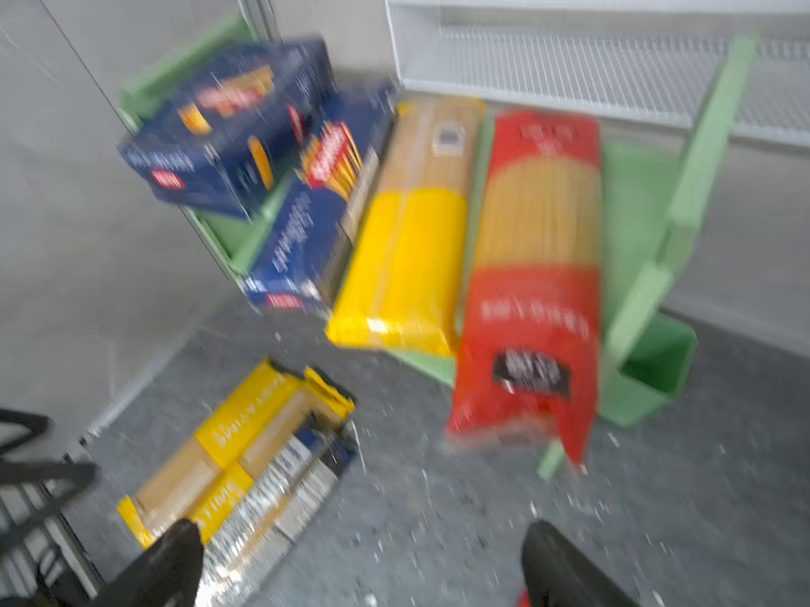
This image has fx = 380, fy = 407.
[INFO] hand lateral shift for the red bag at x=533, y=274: 3.9 in right
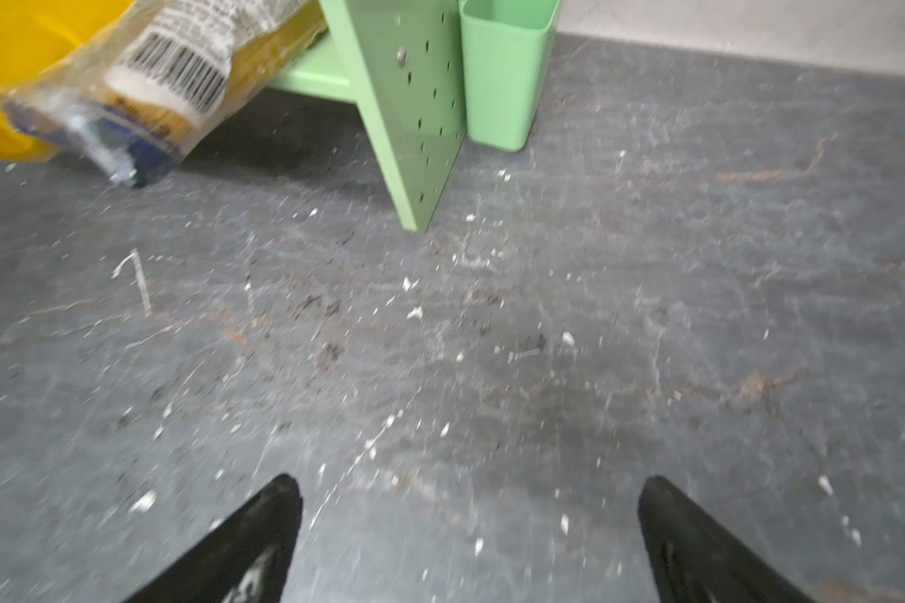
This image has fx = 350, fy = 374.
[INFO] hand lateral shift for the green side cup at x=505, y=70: 0.8 in right
